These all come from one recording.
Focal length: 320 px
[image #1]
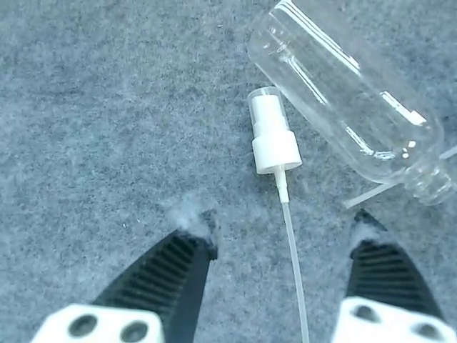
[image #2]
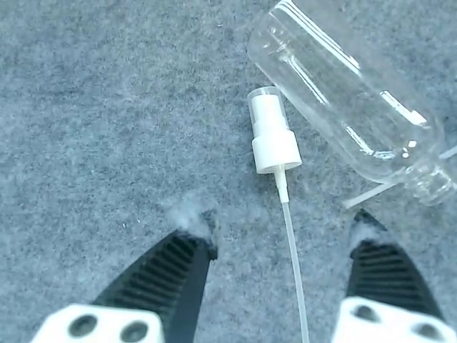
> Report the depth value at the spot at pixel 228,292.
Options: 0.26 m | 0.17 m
0.17 m
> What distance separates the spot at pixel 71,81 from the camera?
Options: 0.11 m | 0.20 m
0.20 m
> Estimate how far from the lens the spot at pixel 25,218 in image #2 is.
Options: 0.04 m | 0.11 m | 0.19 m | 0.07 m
0.19 m
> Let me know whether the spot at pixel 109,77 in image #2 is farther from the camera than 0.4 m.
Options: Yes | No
No
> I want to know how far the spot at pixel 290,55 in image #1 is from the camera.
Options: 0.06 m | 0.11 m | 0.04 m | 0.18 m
0.18 m
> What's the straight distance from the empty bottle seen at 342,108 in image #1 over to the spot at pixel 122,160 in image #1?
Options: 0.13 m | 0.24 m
0.13 m
